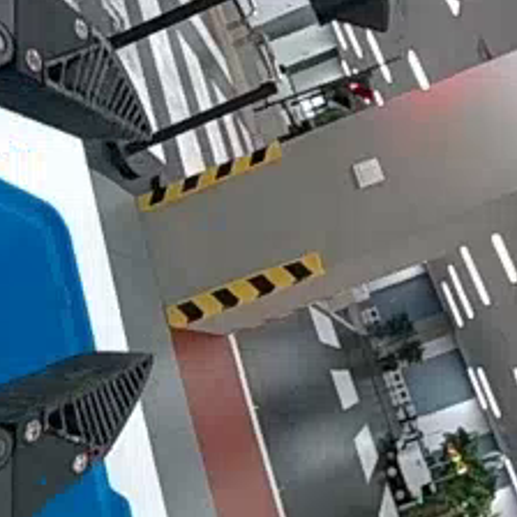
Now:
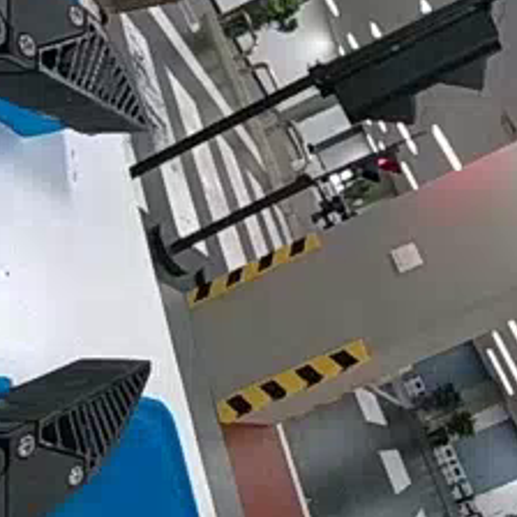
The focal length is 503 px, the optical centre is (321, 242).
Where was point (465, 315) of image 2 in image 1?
[420, 234]
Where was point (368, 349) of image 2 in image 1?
[322, 262]
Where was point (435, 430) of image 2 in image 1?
[385, 356]
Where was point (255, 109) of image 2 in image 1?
out of view
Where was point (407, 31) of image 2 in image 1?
out of view
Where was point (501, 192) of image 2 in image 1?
[468, 113]
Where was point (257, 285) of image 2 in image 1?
[213, 193]
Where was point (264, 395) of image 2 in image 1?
[216, 303]
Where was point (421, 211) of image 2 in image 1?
[386, 126]
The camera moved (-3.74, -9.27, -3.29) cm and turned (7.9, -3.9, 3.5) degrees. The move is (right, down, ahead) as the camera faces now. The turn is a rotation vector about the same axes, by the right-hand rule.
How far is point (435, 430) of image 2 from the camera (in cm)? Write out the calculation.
In image 1: (385, 356)
Lens distortion: small
Corrected for the turn = (385, 356) rotated by (-7.9, 3.9, -3.5) degrees = (433, 428)
Shift in x = 433 − 435 = -2 px, too small to triangulate
Estimated depth ≈ 1107.2 cm
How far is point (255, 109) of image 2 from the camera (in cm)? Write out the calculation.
In image 1: out of view, so can't triangulate
Estimated depth ≈ 208.7 cm
